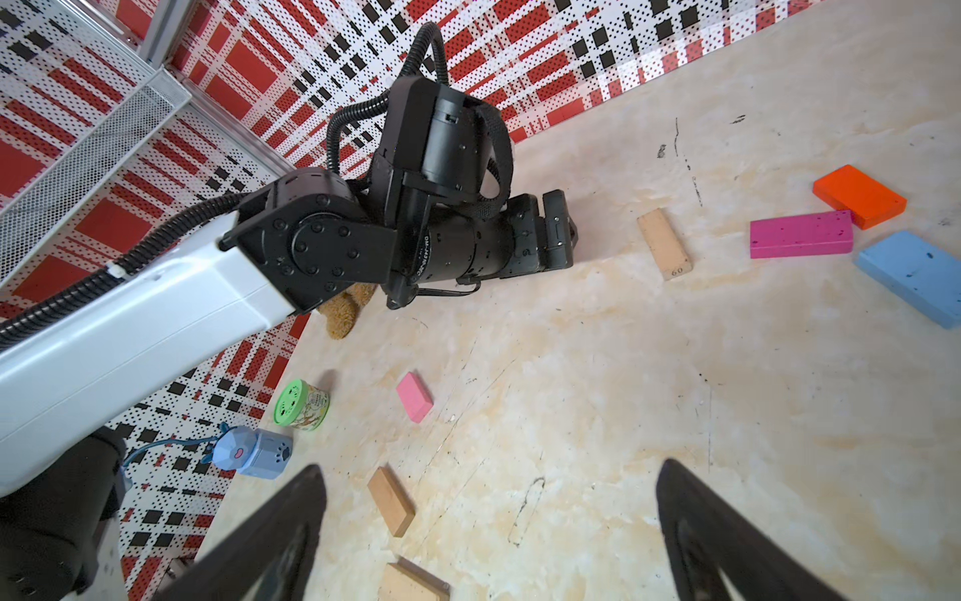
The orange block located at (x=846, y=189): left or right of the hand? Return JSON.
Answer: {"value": "right"}
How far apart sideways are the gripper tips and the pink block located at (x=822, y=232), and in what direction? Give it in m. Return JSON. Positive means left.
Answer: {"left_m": -0.259}
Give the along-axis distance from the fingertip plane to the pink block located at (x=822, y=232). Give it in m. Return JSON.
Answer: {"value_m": 0.191}
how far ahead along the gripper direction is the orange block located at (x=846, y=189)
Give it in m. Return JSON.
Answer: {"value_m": 0.213}
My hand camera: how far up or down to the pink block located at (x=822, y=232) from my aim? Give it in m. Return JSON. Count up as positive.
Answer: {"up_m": 0.012}
